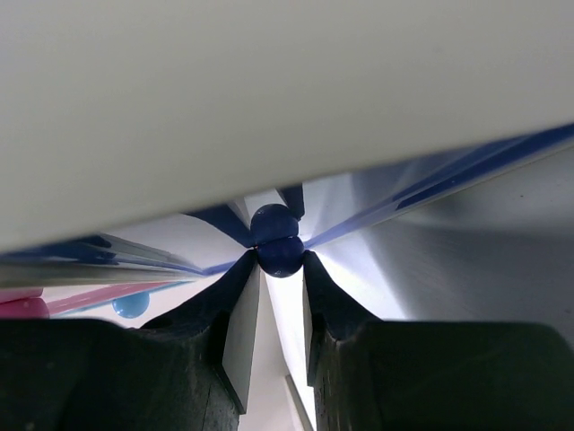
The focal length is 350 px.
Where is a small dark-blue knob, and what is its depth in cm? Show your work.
Position in the image: (281, 254)
Opposite edges: (279, 239), (284, 276)
Size in pixels = √((284 - 279)² + (276 - 239)²) = 37 px
Actual size ≈ 1.5 cm
Distance = focal length × actual size / size in pixels = 350 × 1.5 / 37 = 14.2 cm
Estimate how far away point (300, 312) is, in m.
0.393
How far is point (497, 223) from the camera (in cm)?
8.0
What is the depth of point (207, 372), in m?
0.068
